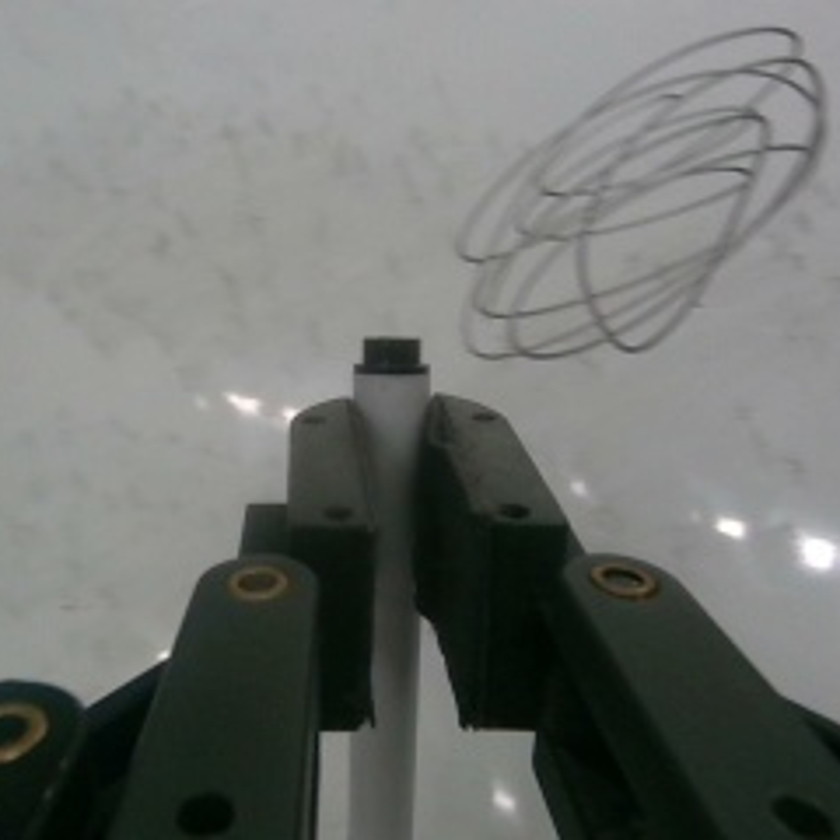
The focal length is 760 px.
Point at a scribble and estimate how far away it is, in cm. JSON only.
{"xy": [607, 225], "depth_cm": 17.2}
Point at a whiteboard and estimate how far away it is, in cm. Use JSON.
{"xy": [96, 208], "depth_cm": 22.8}
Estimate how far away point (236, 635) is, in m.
0.07
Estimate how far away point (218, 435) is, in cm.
19.5
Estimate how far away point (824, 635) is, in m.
0.14
